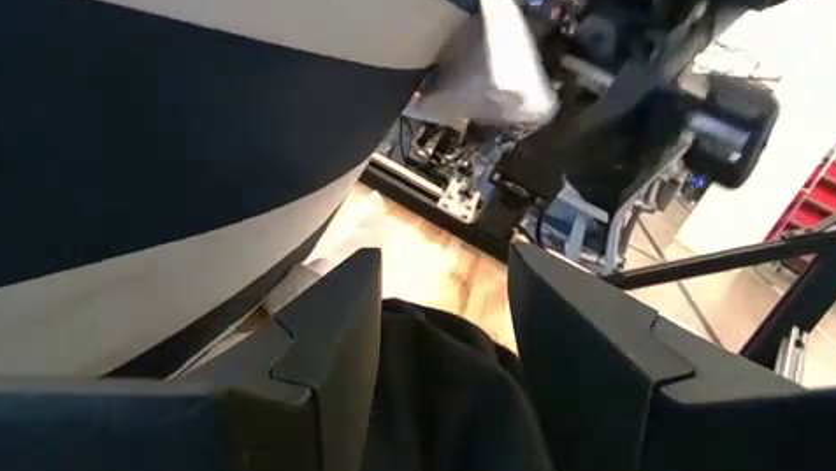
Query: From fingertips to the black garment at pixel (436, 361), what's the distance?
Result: approximately 13.1 cm
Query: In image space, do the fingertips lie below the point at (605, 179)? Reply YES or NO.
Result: YES
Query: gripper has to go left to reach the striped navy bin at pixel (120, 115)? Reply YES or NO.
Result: YES
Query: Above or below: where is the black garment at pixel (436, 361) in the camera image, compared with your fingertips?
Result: below
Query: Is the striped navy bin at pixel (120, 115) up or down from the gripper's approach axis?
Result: up
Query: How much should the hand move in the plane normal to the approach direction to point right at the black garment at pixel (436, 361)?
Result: 0.9 cm right, 9.3 cm down
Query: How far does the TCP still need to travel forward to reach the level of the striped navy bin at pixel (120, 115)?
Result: approximately 1.5 cm
